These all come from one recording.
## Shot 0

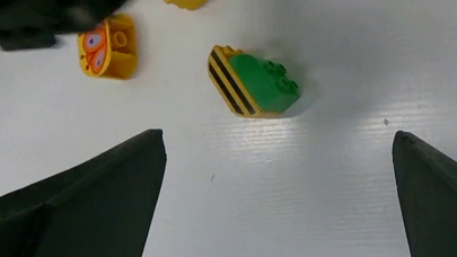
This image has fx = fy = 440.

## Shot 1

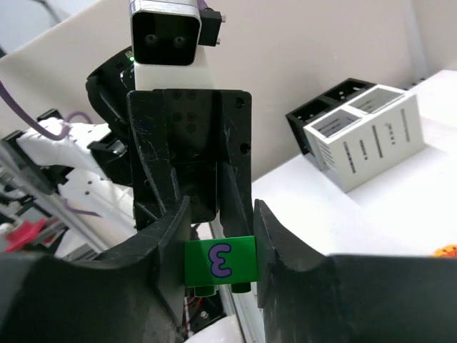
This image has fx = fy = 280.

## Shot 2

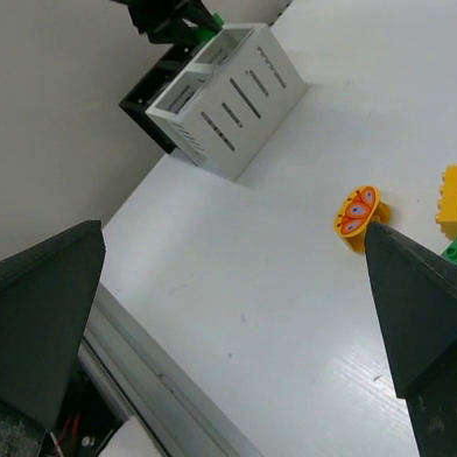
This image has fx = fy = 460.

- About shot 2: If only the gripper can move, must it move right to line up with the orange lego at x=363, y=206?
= yes
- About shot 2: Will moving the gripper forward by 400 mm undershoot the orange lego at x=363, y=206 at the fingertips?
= no
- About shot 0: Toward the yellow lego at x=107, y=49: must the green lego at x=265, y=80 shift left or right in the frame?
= left
